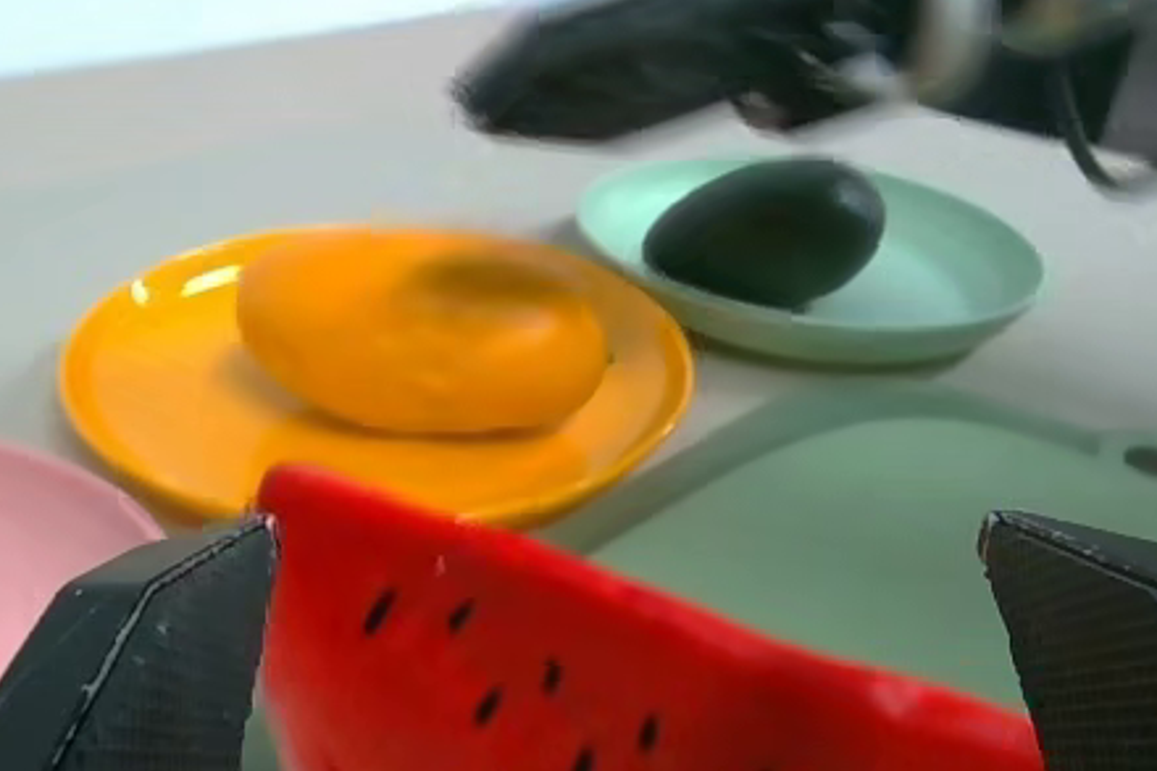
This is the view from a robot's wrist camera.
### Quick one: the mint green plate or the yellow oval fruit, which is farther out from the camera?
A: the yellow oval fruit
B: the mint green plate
B

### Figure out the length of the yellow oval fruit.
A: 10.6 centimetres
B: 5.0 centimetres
A

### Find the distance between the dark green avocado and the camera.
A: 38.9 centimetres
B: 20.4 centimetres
A

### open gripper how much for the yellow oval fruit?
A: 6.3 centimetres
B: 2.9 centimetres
A

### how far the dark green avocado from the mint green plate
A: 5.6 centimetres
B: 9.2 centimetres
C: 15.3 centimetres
B

